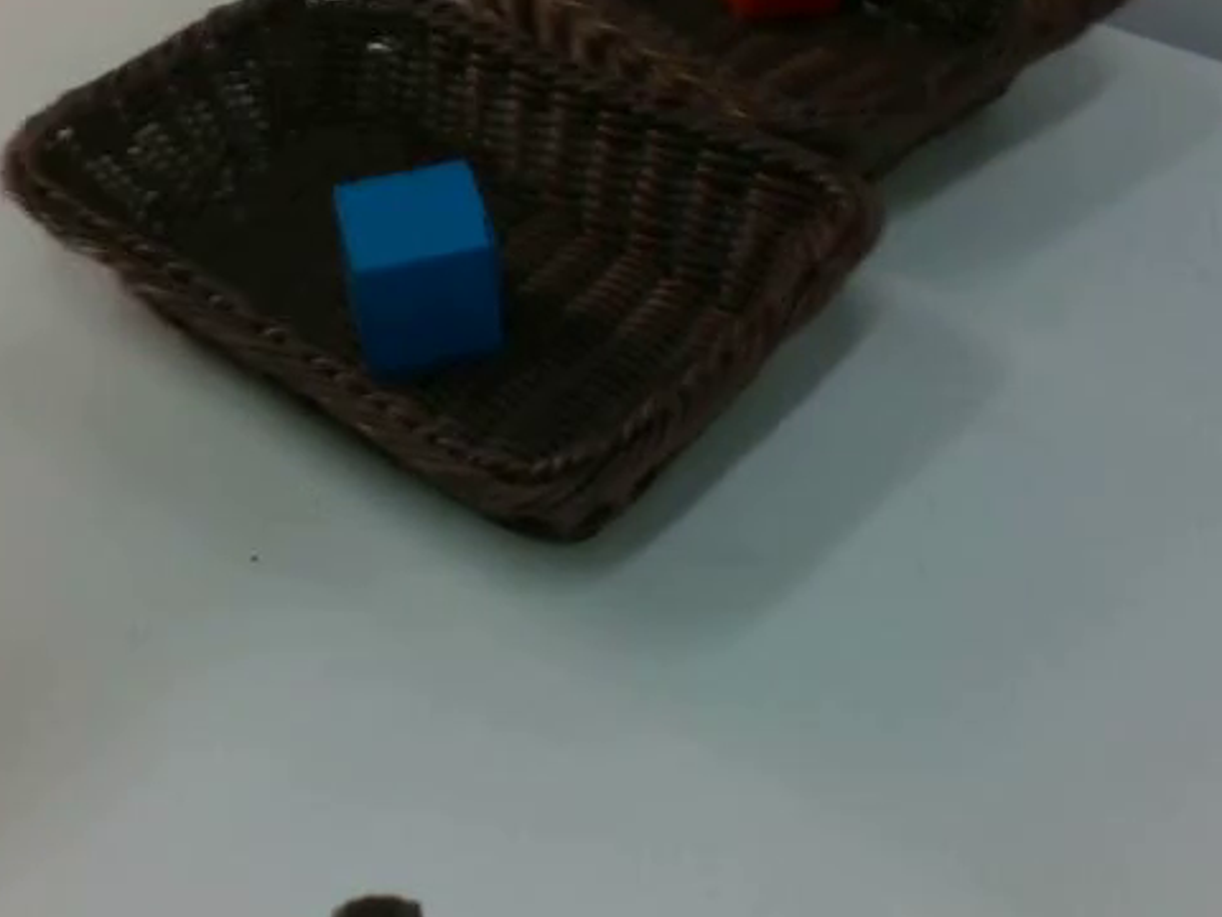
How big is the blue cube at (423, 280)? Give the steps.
Actual span ≈ 7.0 cm
Opposite edges: (401, 172), (441, 367)
Span in pixels = sqrt((441 - 401)^2 + (367 - 172)^2) = 199 px
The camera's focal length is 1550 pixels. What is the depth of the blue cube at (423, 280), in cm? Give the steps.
Depth = focal length * actual span / span in pixels = 1550 * 7.0 / 199 = 54.5 cm
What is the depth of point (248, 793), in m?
0.464
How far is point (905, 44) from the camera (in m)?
0.685
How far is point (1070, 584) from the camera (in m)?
0.502
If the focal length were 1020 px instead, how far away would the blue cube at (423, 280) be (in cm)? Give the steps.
Depth = focal length * actual span / span in pixels = 1020 * 7.0 / 199 = 35.9 cm
